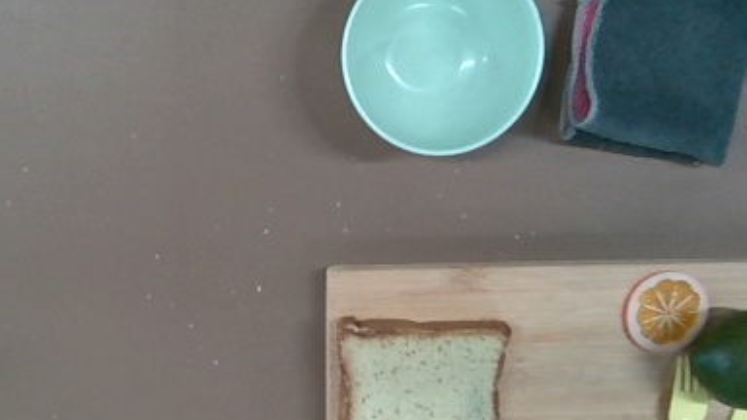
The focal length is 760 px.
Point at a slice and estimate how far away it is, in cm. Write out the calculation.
Position in the image: (421, 413)
Endpoints: (337, 414), (498, 419)
Span in the image = sqrt((498 - 337)^2 + (419 - 414)^2) = 161 px
Actual span: about 11.3 cm
Distance from the camera = focal length * actual span / span in the image = 760 * 11.3 / 161 = 53.3 cm
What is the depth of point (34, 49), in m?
0.492
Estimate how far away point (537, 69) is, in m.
0.437
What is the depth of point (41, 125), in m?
0.502
